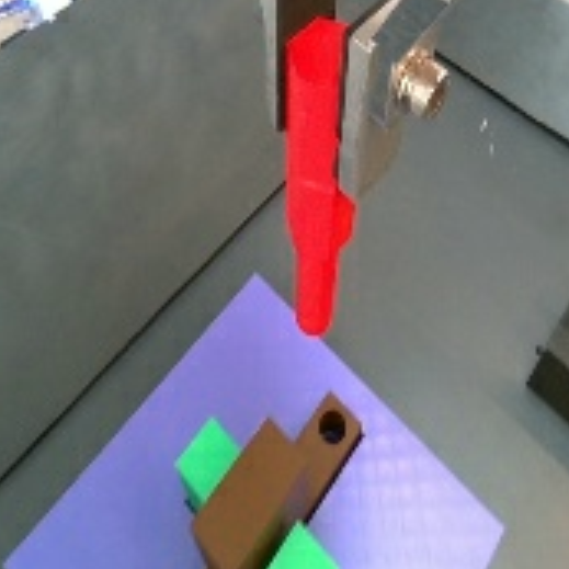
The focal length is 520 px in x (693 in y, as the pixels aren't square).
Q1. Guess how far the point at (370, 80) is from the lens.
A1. about 11.9 cm

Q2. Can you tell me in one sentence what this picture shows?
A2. A gripper holds a red peg-like piece above a purple-blue board with brown and green blocks on it, all over a dark grey surface.

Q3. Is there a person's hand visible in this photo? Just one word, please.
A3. No

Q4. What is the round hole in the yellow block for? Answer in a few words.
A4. The block is brown; the hole's purpose isn't clear.

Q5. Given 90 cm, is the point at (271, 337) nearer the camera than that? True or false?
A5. true

